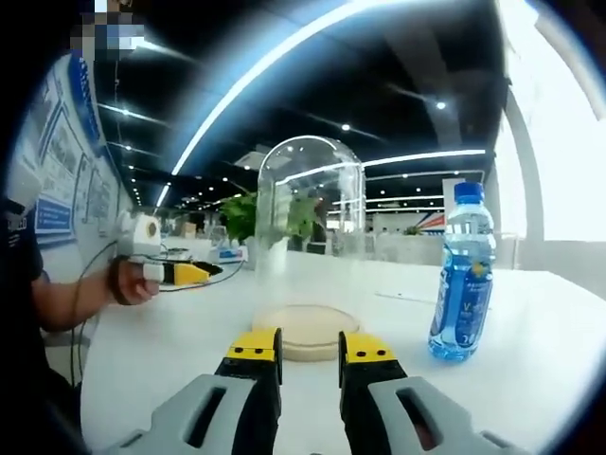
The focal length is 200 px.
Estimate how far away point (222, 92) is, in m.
2.09
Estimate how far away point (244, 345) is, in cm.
8.1
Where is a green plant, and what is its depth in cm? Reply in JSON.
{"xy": [241, 213], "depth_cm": 61.1}
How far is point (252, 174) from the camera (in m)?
4.87
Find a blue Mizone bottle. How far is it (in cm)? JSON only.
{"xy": [463, 277], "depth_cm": 16.0}
